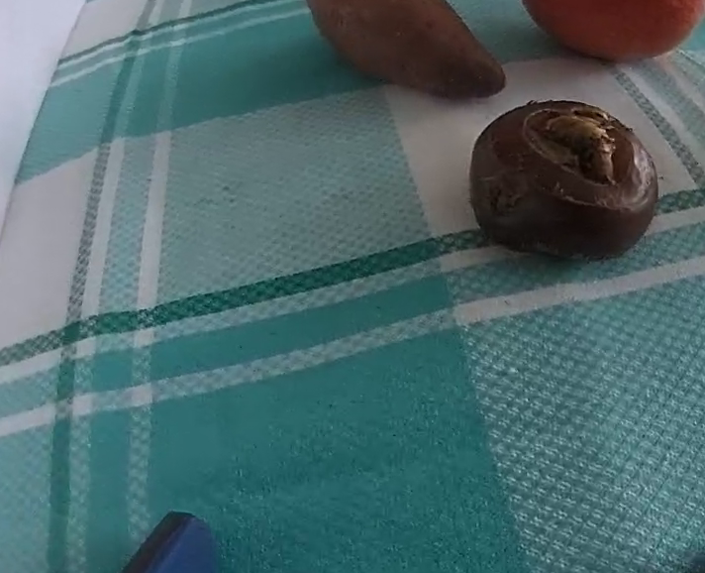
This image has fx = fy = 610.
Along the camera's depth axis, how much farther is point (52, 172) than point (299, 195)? Roughly 0.032 m.
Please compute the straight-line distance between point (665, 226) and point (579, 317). About 0.040 m.
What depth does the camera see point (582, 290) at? 0.135 m or so.
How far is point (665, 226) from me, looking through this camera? The camera is 0.143 m from point (665, 226).
